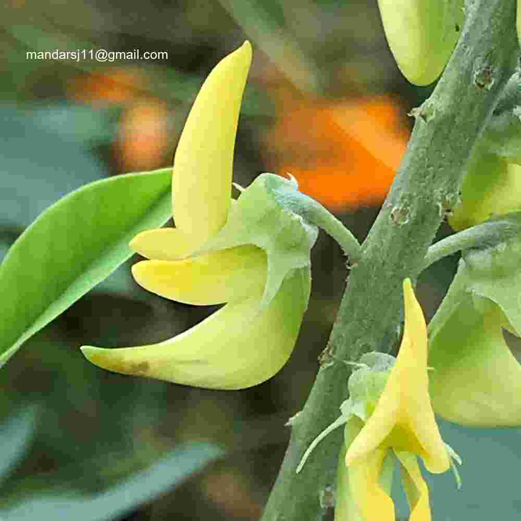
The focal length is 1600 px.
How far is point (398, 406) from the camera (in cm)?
11.2
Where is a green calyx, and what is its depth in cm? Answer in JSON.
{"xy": [267, 232], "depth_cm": 12.4}
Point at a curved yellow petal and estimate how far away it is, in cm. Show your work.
Location: (221, 343)
Endpoints: (100, 367), (300, 320)
Apparent size = sqrt((300 - 100)^2 + (367 - 320)^2) = 205 px
Actual size ≈ 1.6 cm
Depth = focal length * actual size / apparent size = 1600 * 1.6 / 205 = 12.5 cm
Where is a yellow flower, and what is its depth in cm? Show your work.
Location: (220, 258)
Endpoints: (214, 386), (233, 52)
Apparent size = sqrt((233 - 214)^2 + (386 - 52)^2) = 335 px
Actual size ≈ 2.6 cm
Depth = focal length * actual size / apparent size = 1600 * 2.6 / 335 = 12.4 cm
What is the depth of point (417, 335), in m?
0.109
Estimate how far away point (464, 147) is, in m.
0.122
